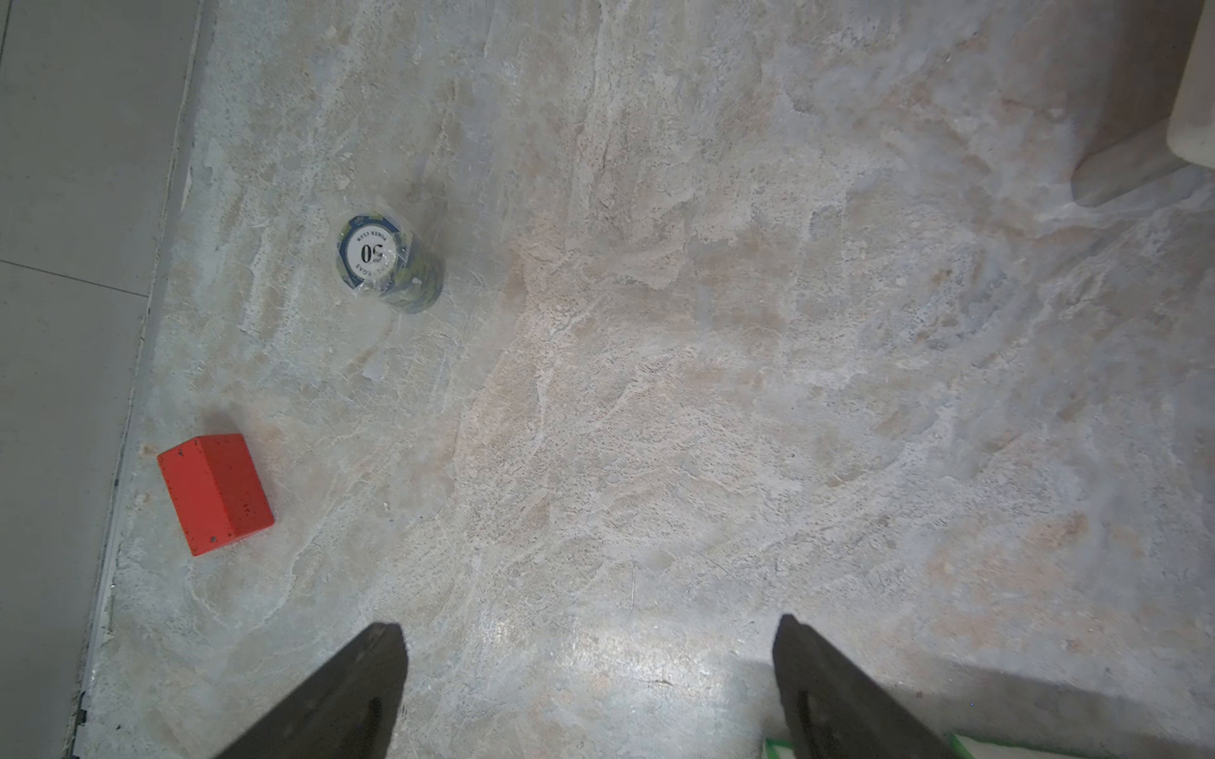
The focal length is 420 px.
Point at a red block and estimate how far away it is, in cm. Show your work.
Location: (214, 491)
Edge pixels: (196, 437), (235, 541)
Size in pixels = √((235 - 196)² + (541 - 437)²) = 111 px
True size ≈ 5.8 cm
Distance from the camera = focal length · true size / size in pixels = 420 · 5.8 / 111 = 21.9 cm
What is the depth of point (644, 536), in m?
0.248
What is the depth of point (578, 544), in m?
0.250
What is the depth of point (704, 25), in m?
0.248
